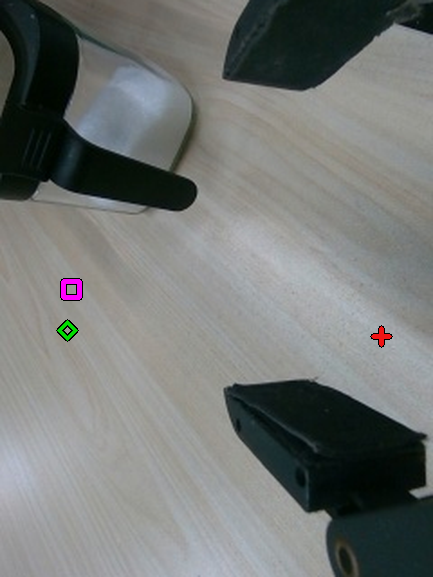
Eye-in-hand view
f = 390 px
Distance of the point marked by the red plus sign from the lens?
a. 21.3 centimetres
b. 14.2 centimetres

b

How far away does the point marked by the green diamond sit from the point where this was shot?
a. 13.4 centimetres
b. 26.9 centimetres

b

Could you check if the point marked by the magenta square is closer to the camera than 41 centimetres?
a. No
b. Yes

b

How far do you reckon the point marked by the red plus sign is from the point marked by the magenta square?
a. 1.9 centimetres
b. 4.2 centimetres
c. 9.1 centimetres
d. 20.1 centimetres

d

